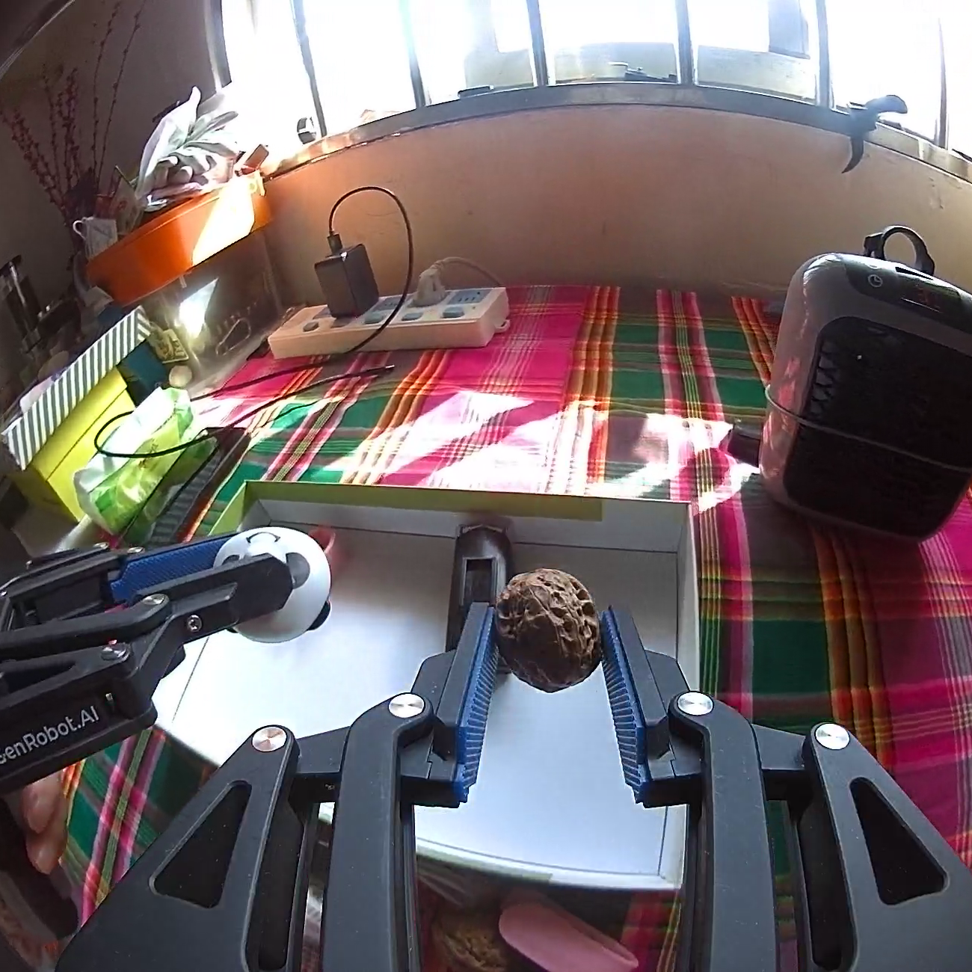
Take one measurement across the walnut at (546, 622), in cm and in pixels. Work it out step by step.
Actual span: about 3.1 cm
Endpoints: (540, 569), (554, 691)
Span in the image = sqrt((554 - 540)^2 + (691 - 569)^2) = 123 px
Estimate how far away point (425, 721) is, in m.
0.07
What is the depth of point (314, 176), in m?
0.41
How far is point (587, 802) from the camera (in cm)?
13.9
